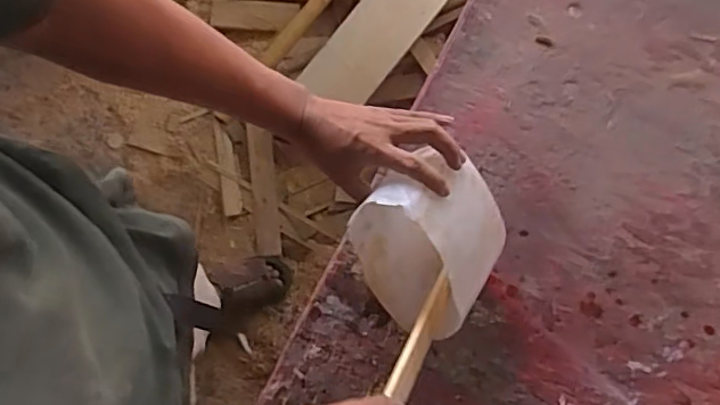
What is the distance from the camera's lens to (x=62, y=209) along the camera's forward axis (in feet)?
1.382

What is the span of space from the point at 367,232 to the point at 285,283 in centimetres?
87.9

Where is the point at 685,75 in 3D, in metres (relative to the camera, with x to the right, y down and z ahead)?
(0.395, -0.154, 0.775)

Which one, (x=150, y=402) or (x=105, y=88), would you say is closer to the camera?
(x=150, y=402)

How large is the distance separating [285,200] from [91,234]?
1.078 m

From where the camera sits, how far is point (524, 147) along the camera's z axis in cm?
75.4

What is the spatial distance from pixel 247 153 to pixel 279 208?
5.96 inches

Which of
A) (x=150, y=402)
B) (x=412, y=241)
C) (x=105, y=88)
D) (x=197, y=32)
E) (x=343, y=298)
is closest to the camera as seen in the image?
(x=150, y=402)

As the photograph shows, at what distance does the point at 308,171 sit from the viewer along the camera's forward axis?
150.5cm

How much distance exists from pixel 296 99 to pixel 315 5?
953mm

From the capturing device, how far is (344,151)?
59.5 cm

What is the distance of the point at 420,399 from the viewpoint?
69.8 cm

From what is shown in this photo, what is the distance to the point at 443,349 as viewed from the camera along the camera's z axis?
2.324ft

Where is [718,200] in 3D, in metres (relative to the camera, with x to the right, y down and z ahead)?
(0.416, -0.002, 0.741)

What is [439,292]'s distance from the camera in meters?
0.582

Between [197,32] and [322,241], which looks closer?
[197,32]

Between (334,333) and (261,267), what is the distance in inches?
31.27

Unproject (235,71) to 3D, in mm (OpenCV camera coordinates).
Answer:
(-108, -114, 552)

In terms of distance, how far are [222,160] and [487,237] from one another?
103.2 centimetres

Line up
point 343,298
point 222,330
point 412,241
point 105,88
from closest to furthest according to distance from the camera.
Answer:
1. point 412,241
2. point 343,298
3. point 222,330
4. point 105,88

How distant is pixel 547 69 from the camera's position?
2.532ft

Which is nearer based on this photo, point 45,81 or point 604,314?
point 604,314

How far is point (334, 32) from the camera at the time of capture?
5.035ft
